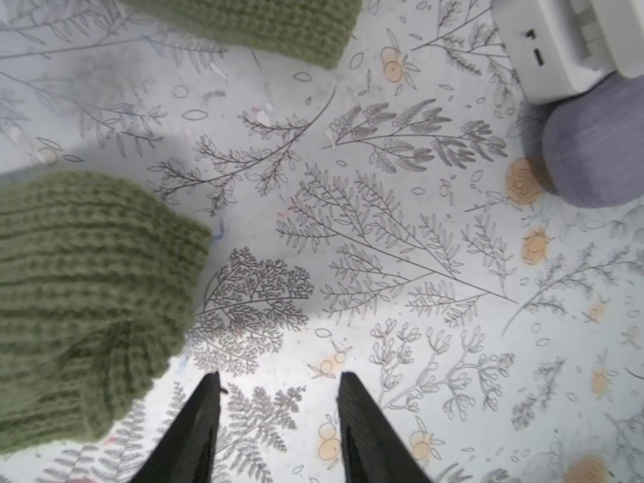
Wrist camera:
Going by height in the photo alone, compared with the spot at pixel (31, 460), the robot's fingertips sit higher.
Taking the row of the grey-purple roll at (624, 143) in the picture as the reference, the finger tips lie below it.
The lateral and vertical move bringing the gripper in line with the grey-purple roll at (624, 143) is 172 mm right and 56 mm up.
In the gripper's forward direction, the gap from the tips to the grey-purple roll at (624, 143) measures 86 mm.
